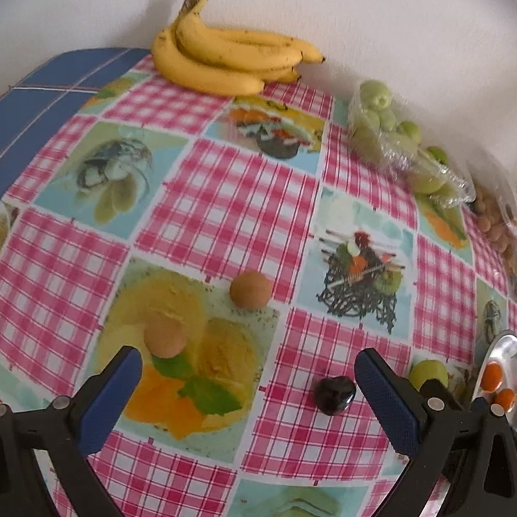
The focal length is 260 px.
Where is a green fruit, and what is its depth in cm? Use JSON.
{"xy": [374, 93], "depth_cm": 22.2}
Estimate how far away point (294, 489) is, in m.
0.135
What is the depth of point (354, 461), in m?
0.148
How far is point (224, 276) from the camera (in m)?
0.181
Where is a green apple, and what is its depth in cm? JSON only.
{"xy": [407, 128], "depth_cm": 25.6}
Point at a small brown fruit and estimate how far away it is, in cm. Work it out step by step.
Position in the image: (249, 288)
Edges: (230, 287), (271, 293)
Apparent span = sqrt((271 - 230)^2 + (293 - 287)^2) = 41 px
True span ≈ 2.7 cm
Depth = focal length * true span / apparent span = 260 * 2.7 / 41 = 17.1 cm
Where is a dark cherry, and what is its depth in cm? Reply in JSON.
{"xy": [333, 392], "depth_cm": 14.6}
